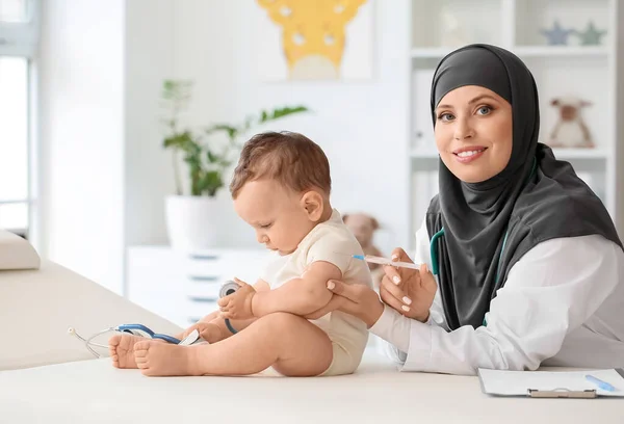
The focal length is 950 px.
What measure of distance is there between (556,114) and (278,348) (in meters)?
2.77

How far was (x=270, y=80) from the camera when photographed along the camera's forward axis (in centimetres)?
463

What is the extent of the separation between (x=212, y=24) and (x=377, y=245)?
4.65 feet

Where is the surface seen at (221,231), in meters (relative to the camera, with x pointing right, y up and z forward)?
(-0.45, -0.10, 4.73)

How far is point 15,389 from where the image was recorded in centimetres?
150

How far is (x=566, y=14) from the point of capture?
4.05 meters

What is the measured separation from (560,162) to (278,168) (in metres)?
0.56

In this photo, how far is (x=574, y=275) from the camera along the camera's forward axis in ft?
5.26

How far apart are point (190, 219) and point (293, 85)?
0.84 meters

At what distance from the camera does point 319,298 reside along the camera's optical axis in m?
1.51

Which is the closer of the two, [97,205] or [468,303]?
[468,303]

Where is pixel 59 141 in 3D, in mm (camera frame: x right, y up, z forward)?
(-1218, 339, 4598)

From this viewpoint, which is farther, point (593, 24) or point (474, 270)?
point (593, 24)

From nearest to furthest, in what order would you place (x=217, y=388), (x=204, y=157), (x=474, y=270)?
1. (x=217, y=388)
2. (x=474, y=270)
3. (x=204, y=157)

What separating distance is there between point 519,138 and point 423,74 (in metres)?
2.32

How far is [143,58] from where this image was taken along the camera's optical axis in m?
4.52

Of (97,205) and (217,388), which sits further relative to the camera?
(97,205)

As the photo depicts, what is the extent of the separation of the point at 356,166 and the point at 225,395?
3.18m

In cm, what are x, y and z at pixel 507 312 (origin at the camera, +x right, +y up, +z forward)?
(33, -17, 160)

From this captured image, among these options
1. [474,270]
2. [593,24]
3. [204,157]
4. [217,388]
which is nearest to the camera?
[217,388]

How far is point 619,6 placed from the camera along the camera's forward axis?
3959mm

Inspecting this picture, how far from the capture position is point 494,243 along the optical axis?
5.74ft

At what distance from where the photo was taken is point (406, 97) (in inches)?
161
